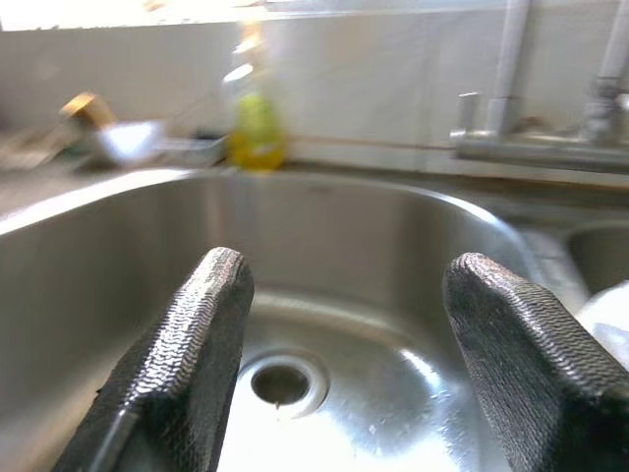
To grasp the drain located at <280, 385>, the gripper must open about 6.4 cm.
